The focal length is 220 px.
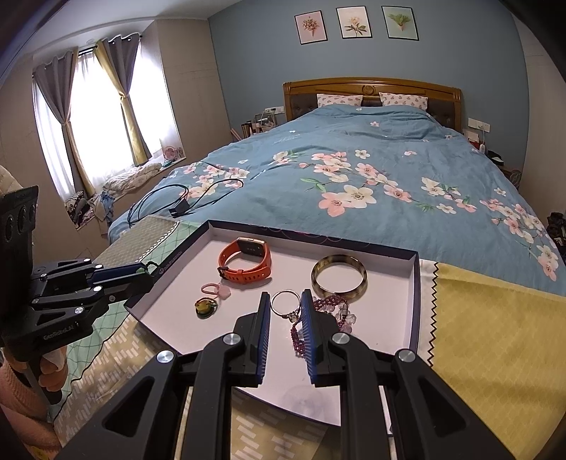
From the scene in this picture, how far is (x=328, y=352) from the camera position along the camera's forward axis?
7.7 centimetres

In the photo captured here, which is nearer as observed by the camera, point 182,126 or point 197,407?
point 197,407

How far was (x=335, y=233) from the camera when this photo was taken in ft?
1.390

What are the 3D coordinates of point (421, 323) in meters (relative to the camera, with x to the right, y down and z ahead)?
(0.135, 0.077, 0.173)

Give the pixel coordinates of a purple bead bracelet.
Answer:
[328, 311]

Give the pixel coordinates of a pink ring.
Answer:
(214, 289)

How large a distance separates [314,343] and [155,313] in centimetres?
23.7

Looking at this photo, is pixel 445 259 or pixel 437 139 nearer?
pixel 445 259

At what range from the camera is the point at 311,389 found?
0.490 ft

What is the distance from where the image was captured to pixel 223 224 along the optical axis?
31.9 centimetres

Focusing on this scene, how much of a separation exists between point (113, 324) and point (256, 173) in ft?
2.354

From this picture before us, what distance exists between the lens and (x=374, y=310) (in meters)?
0.197

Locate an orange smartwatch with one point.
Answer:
(245,264)

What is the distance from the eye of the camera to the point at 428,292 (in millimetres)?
198

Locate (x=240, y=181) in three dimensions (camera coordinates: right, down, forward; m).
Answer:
(-0.174, -0.251, 0.821)

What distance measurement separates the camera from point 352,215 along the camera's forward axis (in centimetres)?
44.3

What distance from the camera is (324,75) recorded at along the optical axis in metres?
1.681

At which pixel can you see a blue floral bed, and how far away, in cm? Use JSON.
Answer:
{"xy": [371, 170], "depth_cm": 65.9}

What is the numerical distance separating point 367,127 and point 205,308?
1387 millimetres

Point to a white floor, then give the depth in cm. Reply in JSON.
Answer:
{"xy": [383, 300], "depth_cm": 20.4}

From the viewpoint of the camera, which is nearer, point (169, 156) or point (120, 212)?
point (120, 212)

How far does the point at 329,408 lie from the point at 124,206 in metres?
2.263

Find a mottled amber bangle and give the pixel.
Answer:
(339, 278)
